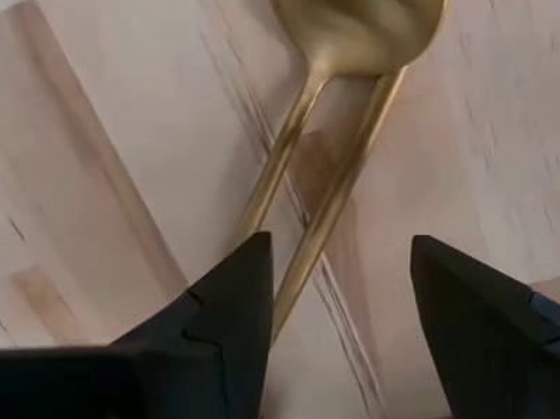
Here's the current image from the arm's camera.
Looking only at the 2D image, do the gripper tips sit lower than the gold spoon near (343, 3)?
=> yes
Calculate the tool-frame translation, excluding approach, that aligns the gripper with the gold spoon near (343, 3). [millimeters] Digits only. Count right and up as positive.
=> [-3, 55]
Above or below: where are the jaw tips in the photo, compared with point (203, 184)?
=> below
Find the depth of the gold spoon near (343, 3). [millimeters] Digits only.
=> 101
